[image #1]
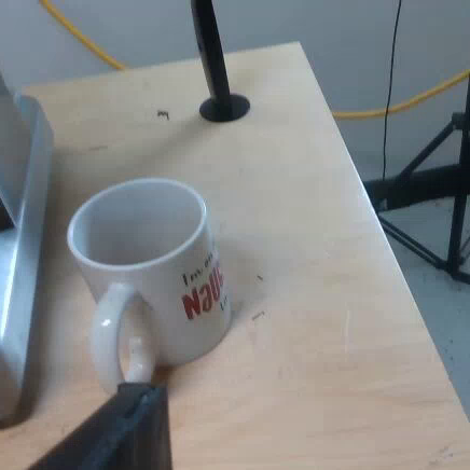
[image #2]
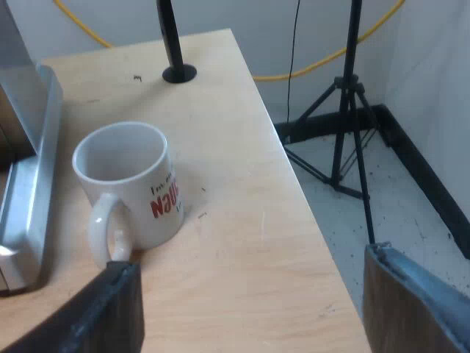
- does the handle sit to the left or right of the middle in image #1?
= left
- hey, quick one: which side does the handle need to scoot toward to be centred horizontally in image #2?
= right
